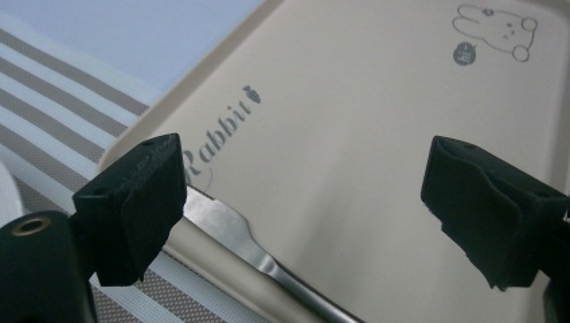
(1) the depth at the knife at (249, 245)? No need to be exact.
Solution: Estimated at 17cm.
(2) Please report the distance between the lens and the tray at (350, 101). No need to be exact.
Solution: The camera is 23cm from the tray at (350, 101).
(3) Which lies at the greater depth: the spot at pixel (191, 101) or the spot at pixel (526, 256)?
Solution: The spot at pixel (191, 101) is the more distant one.
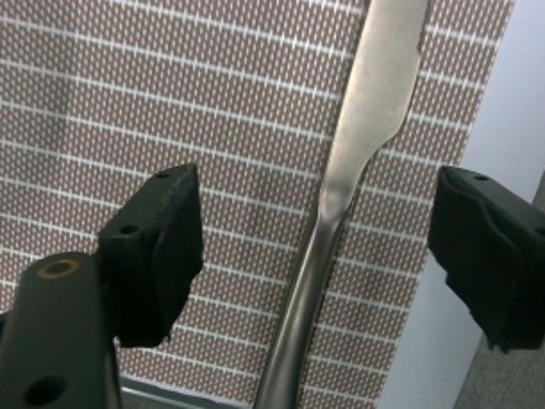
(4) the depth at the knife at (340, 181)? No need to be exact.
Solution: Estimated at 12cm.
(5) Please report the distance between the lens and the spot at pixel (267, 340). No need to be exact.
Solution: The camera is 14cm from the spot at pixel (267, 340).
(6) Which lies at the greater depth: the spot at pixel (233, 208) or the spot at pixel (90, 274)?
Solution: The spot at pixel (233, 208) is the more distant one.
